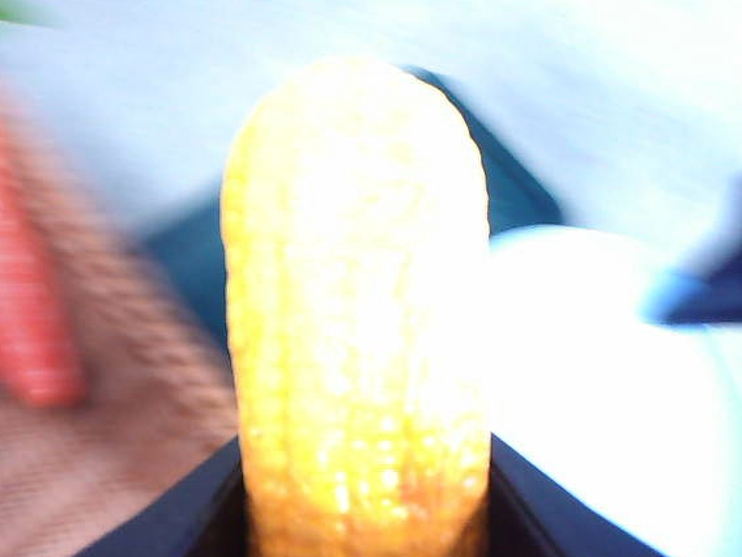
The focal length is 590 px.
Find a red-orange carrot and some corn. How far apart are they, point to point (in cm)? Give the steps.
Red-orange carrot: pixel (5, 268), depth ≈ 23.9 cm
Corn: pixel (357, 335), depth ≈ 8.1 cm
Gap across the image ≈ 14.4 cm
Depth gap = 23.9 - 8.1 = 15.8 cm
Total distance = √(gap across the image² + depth gap²) = √(14.4² + 15.8²) = 21.4 cm
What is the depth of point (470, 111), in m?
0.427
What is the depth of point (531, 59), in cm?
47.4
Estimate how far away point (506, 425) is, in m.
0.248
